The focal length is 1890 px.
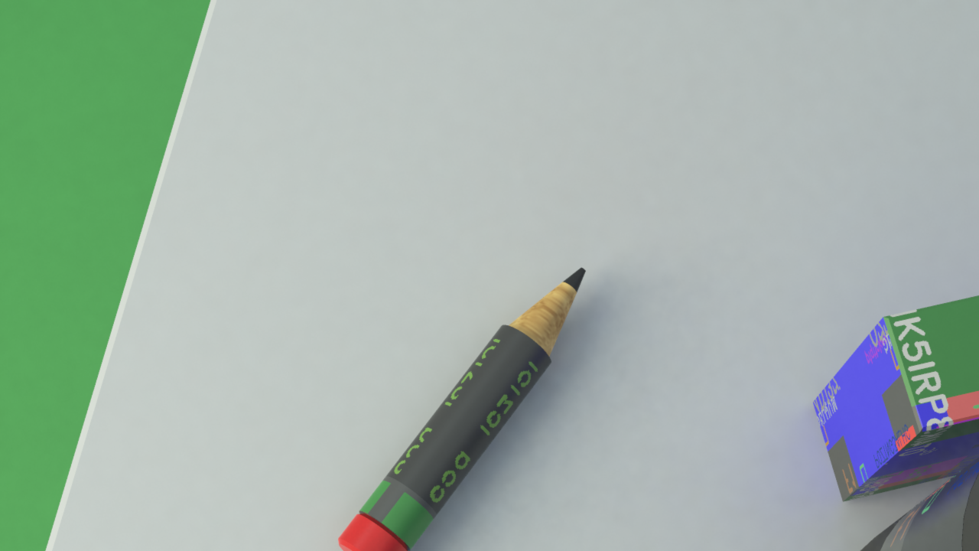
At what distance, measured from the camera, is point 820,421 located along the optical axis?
18.88 inches

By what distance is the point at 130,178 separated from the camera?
1.335 m

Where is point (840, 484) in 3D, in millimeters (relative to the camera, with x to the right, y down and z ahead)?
(88, 52, 473)

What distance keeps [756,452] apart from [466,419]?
76 mm

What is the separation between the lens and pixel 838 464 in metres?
0.471

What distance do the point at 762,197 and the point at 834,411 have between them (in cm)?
6.6

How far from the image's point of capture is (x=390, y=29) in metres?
0.511

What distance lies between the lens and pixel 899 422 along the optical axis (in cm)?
41.6

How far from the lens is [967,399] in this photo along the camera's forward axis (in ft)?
1.332

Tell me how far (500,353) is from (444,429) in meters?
0.024

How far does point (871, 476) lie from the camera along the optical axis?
0.446 meters

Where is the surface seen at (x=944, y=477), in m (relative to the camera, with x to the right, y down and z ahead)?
(0.115, 0.051, 0.478)

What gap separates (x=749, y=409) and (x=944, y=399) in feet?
0.272

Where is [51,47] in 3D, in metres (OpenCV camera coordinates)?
(-0.316, -0.165, 1.364)

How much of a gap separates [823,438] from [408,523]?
0.109 m

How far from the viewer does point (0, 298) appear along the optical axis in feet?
4.276

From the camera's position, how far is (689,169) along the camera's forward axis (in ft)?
1.647

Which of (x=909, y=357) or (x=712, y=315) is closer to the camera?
(x=909, y=357)

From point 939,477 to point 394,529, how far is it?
0.454 feet

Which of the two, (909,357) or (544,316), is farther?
(544,316)

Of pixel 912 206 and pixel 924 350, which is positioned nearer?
pixel 924 350
